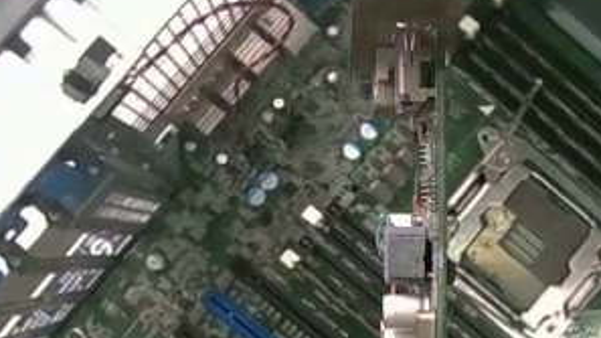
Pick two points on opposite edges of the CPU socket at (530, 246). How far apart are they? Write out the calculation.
True size ~ 6.7 cm
Edge pixels: (485, 311), (566, 197)
Size in pixels = sqrt((566 - 485)**2 + (311 - 197)**2) = 140 px
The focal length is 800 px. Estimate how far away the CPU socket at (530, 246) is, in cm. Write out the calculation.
Depth = focal length * true size / size in pixels = 800 * 6.7 / 140 = 38.3 cm
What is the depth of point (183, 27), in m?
0.257
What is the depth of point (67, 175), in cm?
26.0
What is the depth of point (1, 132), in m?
0.229
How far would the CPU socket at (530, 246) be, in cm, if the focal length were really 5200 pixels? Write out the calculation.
Depth = focal length * true size / size in pixels = 5200 * 6.7 / 140 = 248.9 cm
